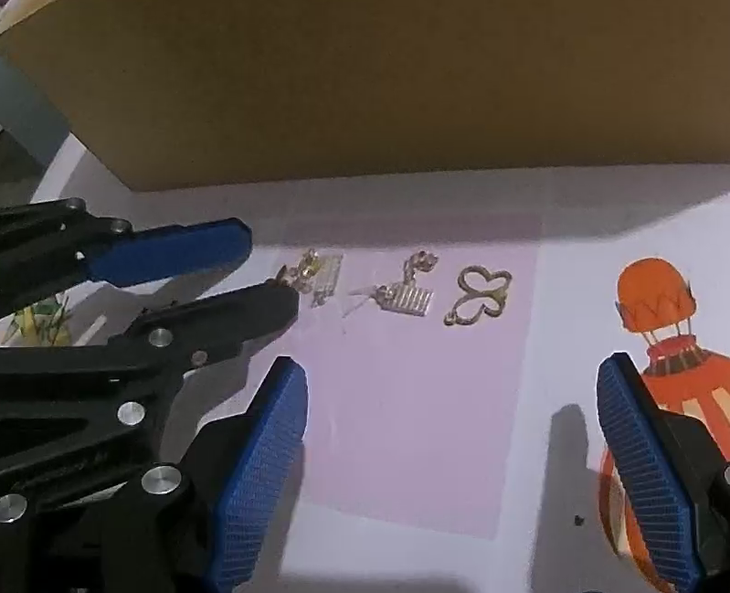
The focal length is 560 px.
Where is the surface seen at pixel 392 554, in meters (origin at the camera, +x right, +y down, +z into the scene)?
(0.005, 0.068, 0.138)

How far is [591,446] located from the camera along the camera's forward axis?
12.7cm

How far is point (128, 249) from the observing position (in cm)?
18.0

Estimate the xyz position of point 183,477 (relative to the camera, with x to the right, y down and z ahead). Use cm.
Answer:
(-2.7, 2.7, 7.7)

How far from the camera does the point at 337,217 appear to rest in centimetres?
19.9

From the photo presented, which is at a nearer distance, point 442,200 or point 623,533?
point 623,533

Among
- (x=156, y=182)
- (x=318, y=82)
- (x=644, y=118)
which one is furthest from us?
(x=156, y=182)

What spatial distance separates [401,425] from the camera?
6.04 inches

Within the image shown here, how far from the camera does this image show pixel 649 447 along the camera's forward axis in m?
0.08

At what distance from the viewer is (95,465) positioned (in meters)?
0.11

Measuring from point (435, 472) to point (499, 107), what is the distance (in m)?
0.10

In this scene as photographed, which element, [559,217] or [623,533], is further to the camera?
[559,217]

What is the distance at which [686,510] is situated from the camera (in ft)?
0.21

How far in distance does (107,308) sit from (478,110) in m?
0.18

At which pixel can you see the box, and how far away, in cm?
[462, 14], 12.2 cm

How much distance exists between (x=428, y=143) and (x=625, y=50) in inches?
2.87

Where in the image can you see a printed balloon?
[709,407]

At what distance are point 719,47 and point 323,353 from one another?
142 millimetres

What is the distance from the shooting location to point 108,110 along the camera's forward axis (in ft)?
0.67
